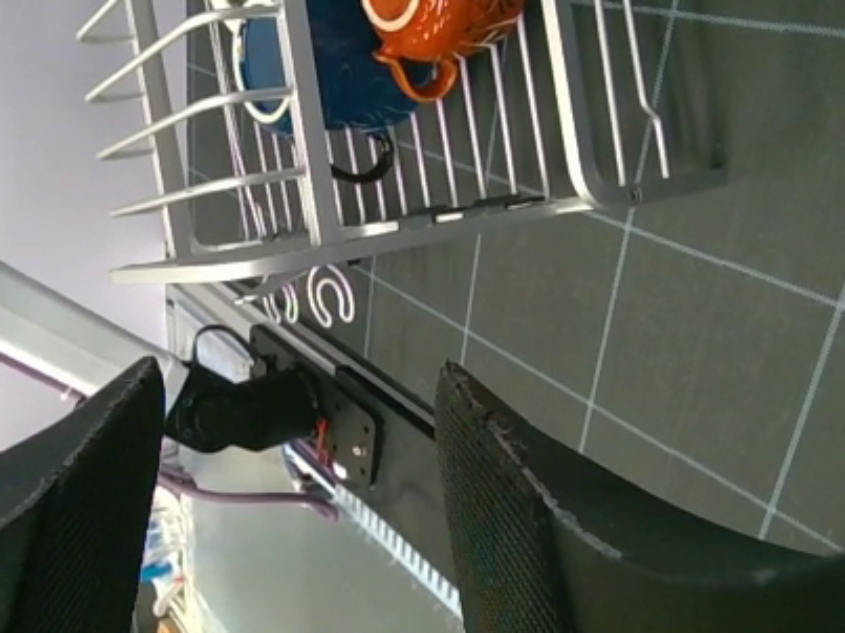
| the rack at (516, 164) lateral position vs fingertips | 12cm right. |
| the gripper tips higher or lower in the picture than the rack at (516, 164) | Lower. |
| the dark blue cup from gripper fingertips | 34cm. |
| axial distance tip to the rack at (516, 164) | 28cm. |
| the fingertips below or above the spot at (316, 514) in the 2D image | Above. |
